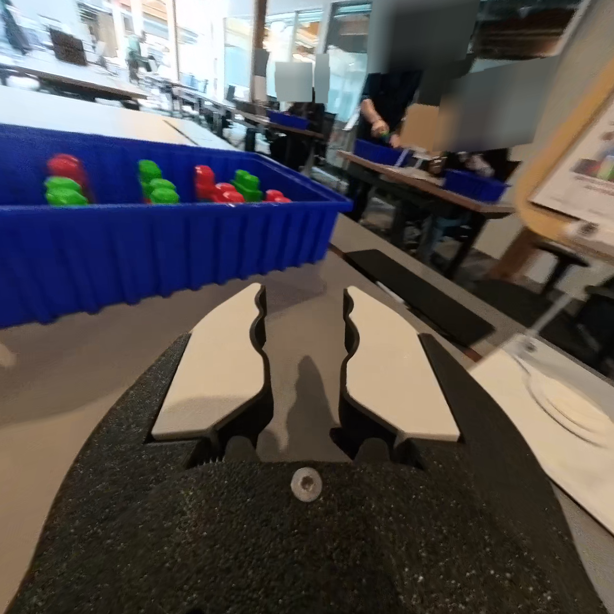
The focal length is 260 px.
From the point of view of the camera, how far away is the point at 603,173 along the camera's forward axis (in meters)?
0.23

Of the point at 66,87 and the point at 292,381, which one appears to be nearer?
the point at 292,381

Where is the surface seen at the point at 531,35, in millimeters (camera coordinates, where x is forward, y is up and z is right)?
(2701, 2841, 2352)

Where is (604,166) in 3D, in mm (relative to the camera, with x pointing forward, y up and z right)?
(226, 123, 261)

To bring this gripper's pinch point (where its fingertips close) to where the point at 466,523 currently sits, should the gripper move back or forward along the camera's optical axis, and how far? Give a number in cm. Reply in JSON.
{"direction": "back", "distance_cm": 9.9}

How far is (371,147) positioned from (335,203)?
187.7cm

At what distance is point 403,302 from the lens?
0.40m

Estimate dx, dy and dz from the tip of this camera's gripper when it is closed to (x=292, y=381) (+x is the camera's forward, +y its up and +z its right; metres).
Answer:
(0.091, -0.077, -0.012)

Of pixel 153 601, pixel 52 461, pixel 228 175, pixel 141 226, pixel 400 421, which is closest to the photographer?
pixel 153 601

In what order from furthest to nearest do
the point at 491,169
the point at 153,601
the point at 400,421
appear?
the point at 491,169 > the point at 400,421 > the point at 153,601

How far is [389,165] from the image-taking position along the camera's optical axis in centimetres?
192.4

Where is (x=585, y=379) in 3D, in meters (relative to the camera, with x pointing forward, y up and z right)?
(0.323, -0.091, 0.349)

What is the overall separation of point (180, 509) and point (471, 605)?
1.83 inches

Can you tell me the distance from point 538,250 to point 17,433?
8.518ft

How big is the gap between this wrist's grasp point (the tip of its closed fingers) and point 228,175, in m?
0.45

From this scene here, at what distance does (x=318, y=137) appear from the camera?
306.7 cm

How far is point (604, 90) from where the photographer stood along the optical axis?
0.749 ft

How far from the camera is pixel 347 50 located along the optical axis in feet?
14.26

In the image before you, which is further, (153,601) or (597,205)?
(597,205)

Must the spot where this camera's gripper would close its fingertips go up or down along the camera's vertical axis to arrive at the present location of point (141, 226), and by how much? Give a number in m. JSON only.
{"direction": "up", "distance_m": 0.060}

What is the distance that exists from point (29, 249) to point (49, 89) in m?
2.96

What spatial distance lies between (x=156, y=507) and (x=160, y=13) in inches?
299.66

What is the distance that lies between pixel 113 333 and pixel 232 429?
0.23m

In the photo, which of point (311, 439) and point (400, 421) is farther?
point (311, 439)

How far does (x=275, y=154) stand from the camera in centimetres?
354.5

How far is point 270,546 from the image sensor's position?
4.1cm

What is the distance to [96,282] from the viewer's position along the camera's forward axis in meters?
0.23
